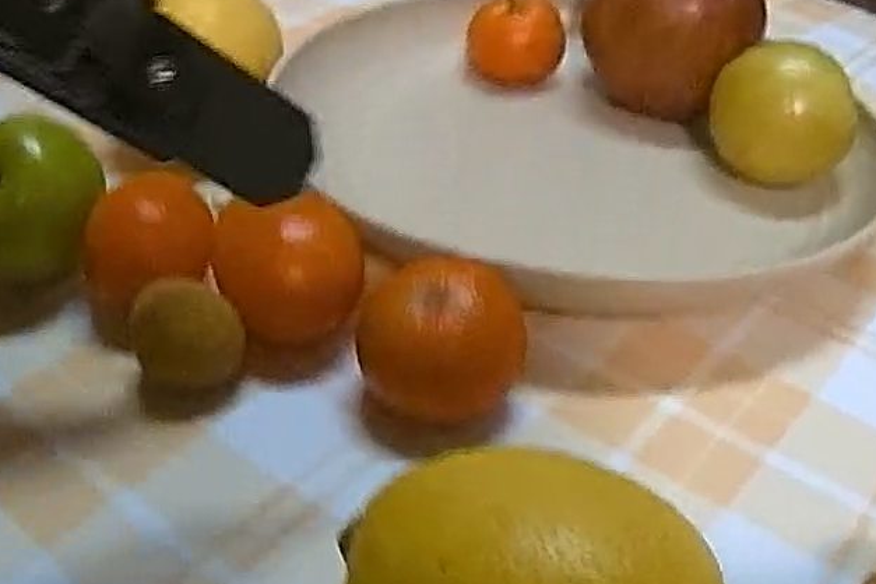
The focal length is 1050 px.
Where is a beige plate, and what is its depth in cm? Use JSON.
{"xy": [605, 210], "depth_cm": 30.8}
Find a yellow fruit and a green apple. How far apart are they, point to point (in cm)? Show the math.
Yellow fruit: at (186, 336), depth ≈ 22.6 cm
Green apple: at (23, 185), depth ≈ 23.5 cm
Offset across the image ≈ 6.4 cm
Depth offset = 23.5 − 22.6 = 0.9 cm
Total distance = √(offset across the image² + depth offset²) = √(6.4² + 0.9²) = 6.5 cm
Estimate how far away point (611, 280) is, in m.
0.241
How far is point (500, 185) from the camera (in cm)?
31.4
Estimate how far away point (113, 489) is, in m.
0.215
